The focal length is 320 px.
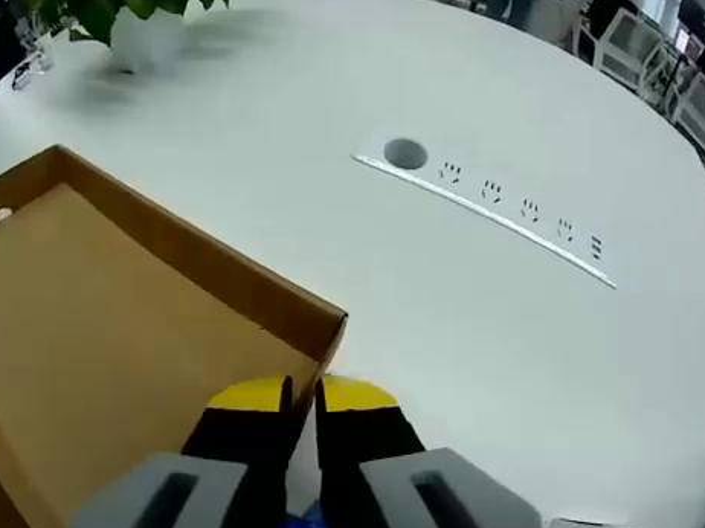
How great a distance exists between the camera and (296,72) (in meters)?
0.353

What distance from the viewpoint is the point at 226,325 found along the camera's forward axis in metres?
0.168

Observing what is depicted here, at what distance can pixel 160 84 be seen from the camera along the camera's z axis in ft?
1.136

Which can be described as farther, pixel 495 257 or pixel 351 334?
pixel 495 257

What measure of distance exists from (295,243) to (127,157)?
22.6cm

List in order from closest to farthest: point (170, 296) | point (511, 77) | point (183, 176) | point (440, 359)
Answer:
point (170, 296)
point (440, 359)
point (183, 176)
point (511, 77)

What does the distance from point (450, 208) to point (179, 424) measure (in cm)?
24.5

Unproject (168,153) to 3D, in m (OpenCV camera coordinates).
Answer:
(-0.187, -0.113, 0.277)

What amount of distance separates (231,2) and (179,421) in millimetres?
836

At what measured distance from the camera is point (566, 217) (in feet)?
0.864

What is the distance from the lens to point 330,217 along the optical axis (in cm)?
24.8

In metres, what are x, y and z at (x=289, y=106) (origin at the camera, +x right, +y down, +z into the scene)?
(-0.065, -0.172, 0.315)

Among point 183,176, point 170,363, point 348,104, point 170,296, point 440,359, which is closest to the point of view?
point 170,363

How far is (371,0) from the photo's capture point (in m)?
0.524

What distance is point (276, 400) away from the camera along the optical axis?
91 millimetres

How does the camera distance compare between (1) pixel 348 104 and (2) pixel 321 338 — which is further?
(1) pixel 348 104

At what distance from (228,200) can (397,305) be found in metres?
0.161

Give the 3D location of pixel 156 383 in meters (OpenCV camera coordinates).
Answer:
(-0.097, 0.065, 0.135)

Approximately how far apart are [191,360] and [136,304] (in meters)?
0.052

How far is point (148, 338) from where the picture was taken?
0.490 feet

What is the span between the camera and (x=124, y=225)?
7.28 inches

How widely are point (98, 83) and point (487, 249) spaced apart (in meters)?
0.643

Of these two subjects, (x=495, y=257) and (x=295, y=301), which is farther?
(x=495, y=257)
